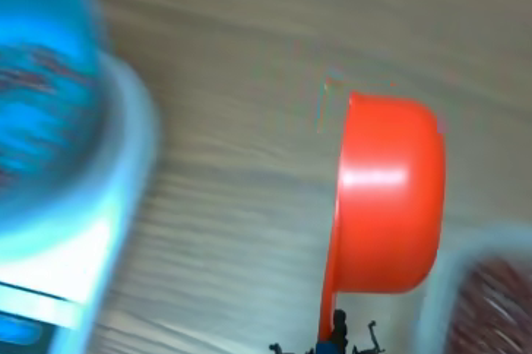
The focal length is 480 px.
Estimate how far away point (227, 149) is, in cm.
32.0
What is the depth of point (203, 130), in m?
0.323
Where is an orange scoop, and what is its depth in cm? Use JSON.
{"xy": [390, 170], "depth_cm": 11.8}
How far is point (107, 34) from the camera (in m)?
0.341
